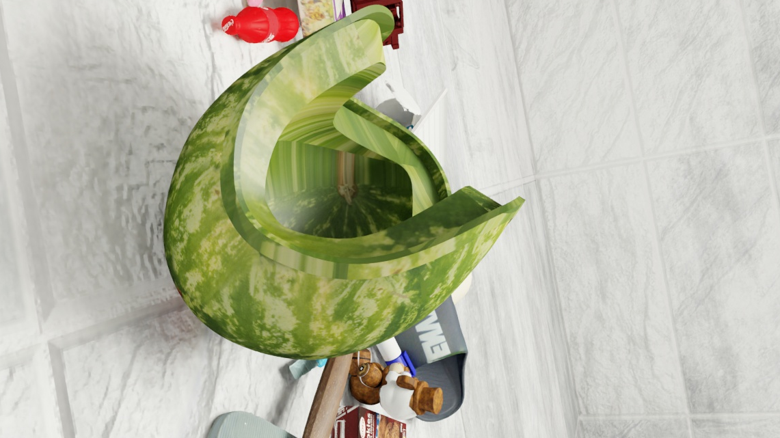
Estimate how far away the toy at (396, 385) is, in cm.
70.8
